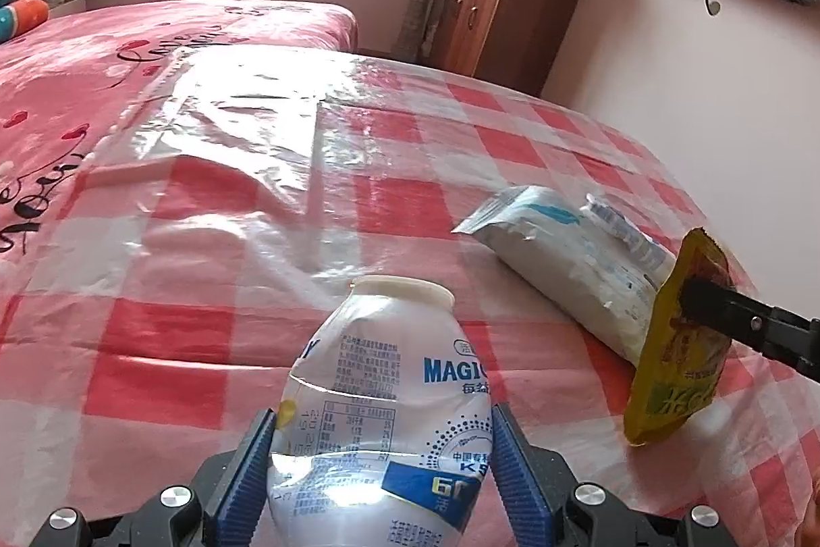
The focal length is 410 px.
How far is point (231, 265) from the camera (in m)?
0.181
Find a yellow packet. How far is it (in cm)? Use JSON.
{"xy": [676, 361], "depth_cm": 15.3}
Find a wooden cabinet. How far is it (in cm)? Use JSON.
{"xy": [490, 10], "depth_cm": 126.3}
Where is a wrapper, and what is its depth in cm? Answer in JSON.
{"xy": [578, 260], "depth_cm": 20.6}
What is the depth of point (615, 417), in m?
0.173
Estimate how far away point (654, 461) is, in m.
0.161
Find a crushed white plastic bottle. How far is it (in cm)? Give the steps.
Position in the image: (383, 408)
Edges: (278, 410), (490, 454)
Span in pixels = sqrt((490 - 278)**2 + (454 - 410)**2) = 217 px
True span ~ 6.0 cm
Distance = focal length * true span / span in pixels = 410 * 6.0 / 217 = 11.3 cm
